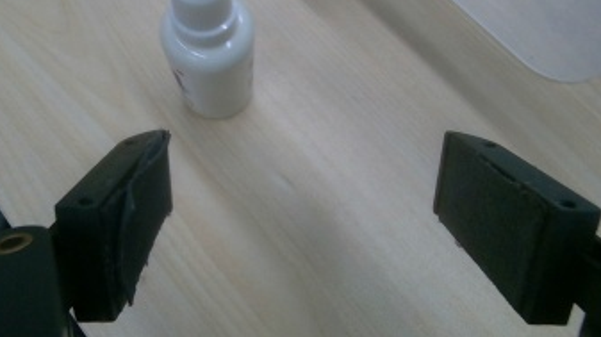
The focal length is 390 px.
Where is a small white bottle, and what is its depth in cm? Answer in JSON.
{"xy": [207, 27], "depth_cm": 11.0}
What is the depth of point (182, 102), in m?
0.17
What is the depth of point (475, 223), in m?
0.09
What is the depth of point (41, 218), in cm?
15.3
